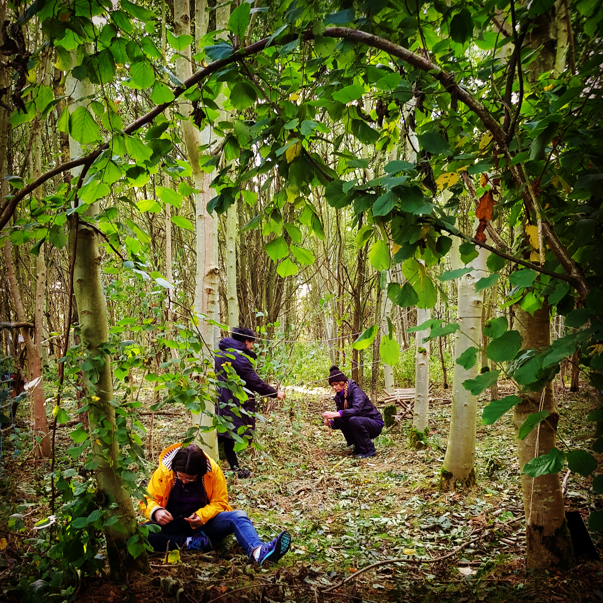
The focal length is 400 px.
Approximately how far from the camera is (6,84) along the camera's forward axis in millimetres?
1823

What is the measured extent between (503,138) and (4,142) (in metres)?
2.32

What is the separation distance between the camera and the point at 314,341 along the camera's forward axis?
8688mm

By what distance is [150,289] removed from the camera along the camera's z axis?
574 centimetres

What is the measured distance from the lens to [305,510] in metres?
3.62

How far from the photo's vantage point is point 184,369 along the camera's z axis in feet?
7.41

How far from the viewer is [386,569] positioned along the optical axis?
2.58 m

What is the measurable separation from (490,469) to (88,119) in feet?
14.2

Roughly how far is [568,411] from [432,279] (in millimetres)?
6239

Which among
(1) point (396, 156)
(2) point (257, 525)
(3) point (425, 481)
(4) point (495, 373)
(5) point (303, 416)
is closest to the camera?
(4) point (495, 373)

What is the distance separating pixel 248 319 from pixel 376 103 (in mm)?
4805

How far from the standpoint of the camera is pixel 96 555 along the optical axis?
1.92m

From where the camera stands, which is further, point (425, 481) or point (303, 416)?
point (303, 416)

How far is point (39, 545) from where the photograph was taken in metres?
2.07

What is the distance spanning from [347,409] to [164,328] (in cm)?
389

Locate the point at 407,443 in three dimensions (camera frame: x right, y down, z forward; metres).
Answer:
(1.47, 1.97, 5.55)

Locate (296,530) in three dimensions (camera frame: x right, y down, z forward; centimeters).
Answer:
(-4, 181, 318)

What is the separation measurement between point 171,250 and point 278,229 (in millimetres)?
5822

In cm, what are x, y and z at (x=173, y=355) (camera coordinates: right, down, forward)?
(-224, 95, 705)

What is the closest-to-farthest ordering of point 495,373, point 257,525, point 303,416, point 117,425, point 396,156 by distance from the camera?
point 495,373 → point 117,425 → point 257,525 → point 396,156 → point 303,416

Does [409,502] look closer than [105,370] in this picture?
No

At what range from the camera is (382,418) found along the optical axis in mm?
5996

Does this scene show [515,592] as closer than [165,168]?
No
